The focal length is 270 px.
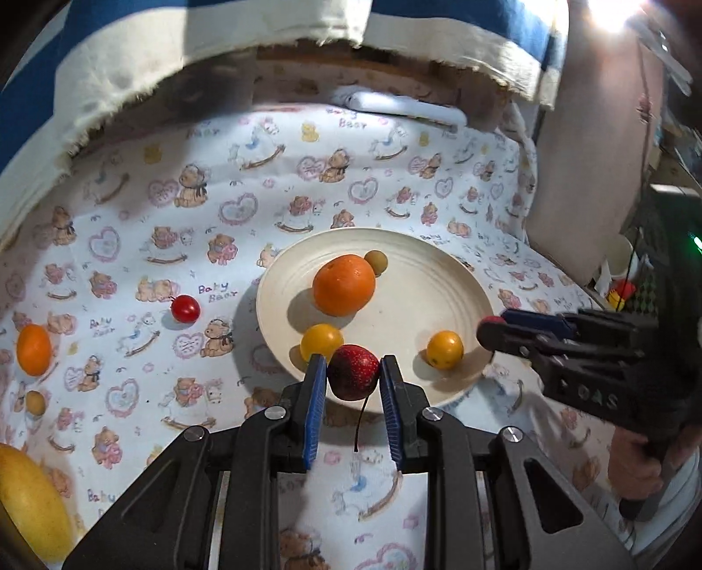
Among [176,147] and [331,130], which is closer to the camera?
[176,147]

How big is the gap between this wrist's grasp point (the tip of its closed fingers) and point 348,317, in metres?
0.09

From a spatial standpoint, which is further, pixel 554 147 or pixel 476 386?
pixel 554 147

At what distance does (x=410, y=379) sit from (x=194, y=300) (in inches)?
7.15

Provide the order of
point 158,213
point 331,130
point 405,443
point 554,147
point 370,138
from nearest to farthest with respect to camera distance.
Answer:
point 405,443 < point 158,213 < point 331,130 < point 370,138 < point 554,147

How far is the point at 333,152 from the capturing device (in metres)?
0.22

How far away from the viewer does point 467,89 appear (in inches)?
10.86

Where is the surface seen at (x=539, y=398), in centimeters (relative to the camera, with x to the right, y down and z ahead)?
(16.2, 9.1, 17.5)

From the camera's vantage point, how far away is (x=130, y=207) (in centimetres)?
15.6

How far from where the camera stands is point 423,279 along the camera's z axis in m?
0.26

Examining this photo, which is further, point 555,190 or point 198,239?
point 555,190

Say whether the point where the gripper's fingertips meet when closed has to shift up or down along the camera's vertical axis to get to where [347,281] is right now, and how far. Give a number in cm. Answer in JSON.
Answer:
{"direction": "up", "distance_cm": 4.3}

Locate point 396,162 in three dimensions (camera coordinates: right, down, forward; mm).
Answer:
(50, -141, 263)

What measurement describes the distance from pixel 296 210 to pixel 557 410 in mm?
307

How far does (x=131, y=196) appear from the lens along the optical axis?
0.497 ft

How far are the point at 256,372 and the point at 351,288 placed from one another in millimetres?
91

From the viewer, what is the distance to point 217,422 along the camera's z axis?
0.14m

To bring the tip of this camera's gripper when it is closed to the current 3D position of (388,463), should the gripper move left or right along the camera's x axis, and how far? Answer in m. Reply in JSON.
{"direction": "right", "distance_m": 0.024}

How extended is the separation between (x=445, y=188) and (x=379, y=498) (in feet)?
1.17

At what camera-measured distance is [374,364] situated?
113 millimetres

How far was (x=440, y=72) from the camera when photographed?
1.118ft

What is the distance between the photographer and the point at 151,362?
0.17m

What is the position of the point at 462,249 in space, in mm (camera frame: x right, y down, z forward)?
(145, -55, 322)

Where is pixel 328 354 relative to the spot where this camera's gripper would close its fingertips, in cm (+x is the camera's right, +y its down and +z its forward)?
(-1.3, 0.5, 3.8)

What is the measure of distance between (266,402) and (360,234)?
0.19 meters

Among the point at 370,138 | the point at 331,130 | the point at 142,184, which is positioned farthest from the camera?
the point at 370,138

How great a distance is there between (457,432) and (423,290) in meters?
0.19
